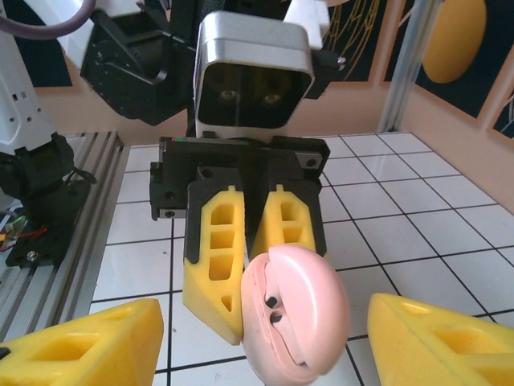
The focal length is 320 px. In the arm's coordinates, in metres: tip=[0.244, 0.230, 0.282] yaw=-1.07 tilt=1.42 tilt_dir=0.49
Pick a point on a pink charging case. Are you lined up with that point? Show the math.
Pink charging case: pixel (293, 293)
Going straight down, the gripper lands at: (257, 354)
Error right in the picture ≈ 0.011 m
Error up in the picture ≈ 0.013 m
Picture right, in the arm's axes = (cos(yaw), sin(yaw)) = (cos(-1.07), sin(-1.07)) = (0.480, -0.877)
Picture up, in the arm's axes = (-sin(yaw), cos(yaw)) = (0.877, 0.480)
Move = error right × picture right + error up × picture up = 0.011 × (0.480, -0.877) + 0.013 × (0.877, 0.480) = (0.017, -0.003) m
New position = tip + move = (0.244, 0.230) + (0.017, -0.003) = (0.261, 0.227) m
Distance to move = √(0.017² + (-0.003)²) = 0.017 m
Lined up (within 0.02 m)? 0.017 < 0.02, so yes
